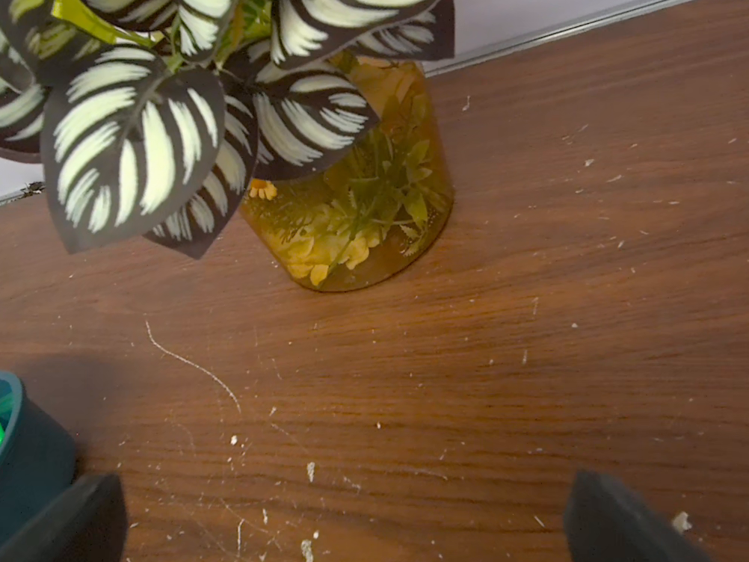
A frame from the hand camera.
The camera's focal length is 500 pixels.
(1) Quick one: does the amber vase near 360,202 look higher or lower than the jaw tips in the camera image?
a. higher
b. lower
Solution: a.
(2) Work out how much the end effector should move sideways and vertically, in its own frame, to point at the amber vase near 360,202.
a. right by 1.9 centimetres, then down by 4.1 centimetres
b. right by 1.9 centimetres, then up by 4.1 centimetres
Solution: a.
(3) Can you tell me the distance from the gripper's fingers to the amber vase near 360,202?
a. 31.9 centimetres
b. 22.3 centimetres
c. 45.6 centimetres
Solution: b.
